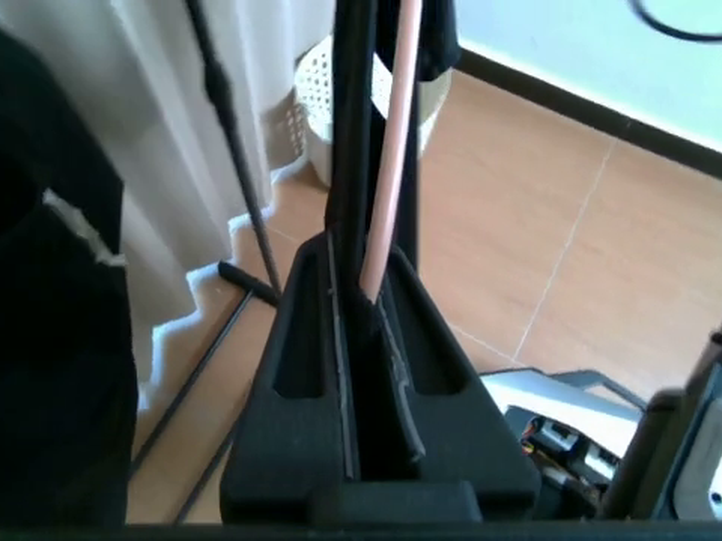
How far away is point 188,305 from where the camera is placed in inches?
50.69

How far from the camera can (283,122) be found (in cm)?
125.4

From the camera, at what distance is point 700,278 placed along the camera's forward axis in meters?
1.42

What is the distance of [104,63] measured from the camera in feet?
2.11

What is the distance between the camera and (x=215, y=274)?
1.37 metres

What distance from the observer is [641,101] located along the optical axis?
146.5 centimetres

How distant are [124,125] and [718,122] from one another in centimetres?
149.3

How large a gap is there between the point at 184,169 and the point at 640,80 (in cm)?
125.3

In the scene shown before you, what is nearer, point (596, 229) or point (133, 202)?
point (133, 202)

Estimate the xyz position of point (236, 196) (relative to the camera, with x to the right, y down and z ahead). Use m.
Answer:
(-0.331, -0.197, 1.266)

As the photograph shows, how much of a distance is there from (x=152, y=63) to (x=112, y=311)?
0.45 metres

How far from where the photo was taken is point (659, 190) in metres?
1.53

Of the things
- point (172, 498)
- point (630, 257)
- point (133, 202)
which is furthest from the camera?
point (630, 257)

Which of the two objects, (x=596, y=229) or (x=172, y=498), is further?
(x=596, y=229)

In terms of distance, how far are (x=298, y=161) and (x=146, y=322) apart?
0.68m

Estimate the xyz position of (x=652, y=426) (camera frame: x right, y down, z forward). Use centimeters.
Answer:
(28.9, 15.6, 51.6)

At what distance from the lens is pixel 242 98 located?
1010 millimetres

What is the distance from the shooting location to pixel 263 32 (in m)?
0.94

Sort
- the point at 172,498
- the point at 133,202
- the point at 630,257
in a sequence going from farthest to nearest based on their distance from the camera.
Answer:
the point at 630,257 → the point at 172,498 → the point at 133,202

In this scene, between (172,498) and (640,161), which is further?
(640,161)

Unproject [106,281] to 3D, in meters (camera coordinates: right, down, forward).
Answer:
(-0.248, 0.011, 0.451)

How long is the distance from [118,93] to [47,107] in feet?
0.92

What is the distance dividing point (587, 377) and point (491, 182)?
2.300 feet
